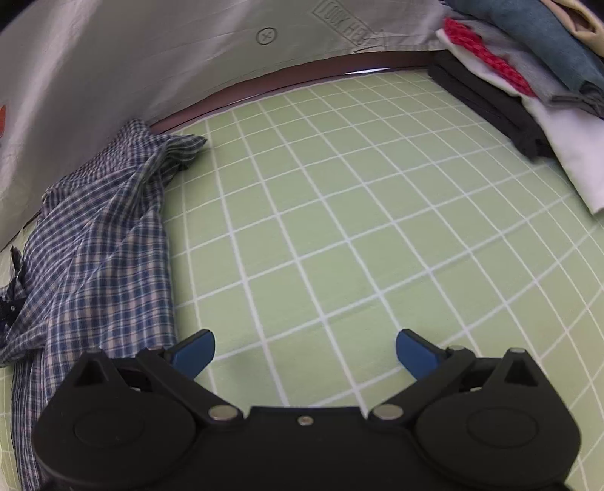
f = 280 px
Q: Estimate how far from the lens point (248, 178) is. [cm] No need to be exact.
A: Close to 24 cm.
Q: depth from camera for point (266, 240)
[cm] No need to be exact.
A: It's about 20 cm away.
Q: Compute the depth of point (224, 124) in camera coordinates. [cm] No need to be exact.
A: I'd estimate 32 cm.
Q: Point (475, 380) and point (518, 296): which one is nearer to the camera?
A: Point (475, 380).
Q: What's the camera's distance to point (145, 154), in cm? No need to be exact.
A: Looks like 25 cm.
